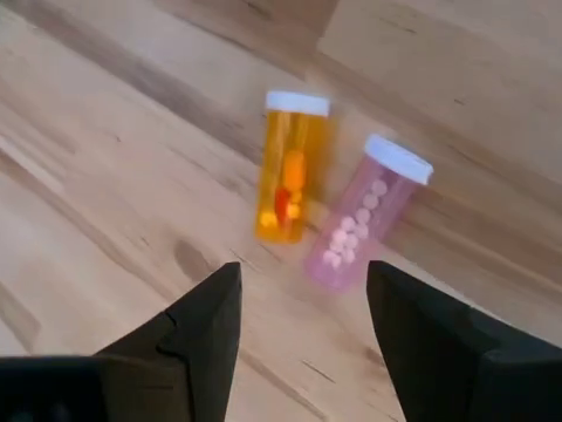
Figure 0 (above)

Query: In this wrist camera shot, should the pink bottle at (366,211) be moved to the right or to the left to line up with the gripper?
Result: left
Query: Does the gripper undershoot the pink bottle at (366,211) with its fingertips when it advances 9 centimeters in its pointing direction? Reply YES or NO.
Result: NO.
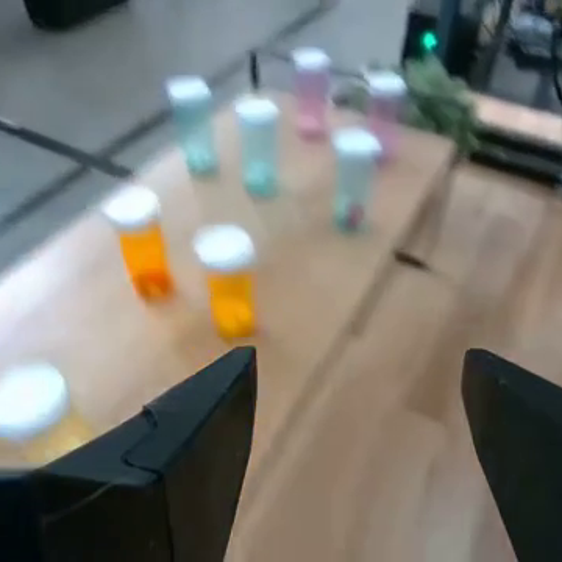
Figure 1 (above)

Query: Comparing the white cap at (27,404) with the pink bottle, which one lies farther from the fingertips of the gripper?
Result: pink bottle
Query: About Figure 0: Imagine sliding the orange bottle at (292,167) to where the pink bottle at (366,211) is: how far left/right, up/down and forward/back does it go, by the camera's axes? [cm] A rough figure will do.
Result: right: 3 / down: 2 / back: 0
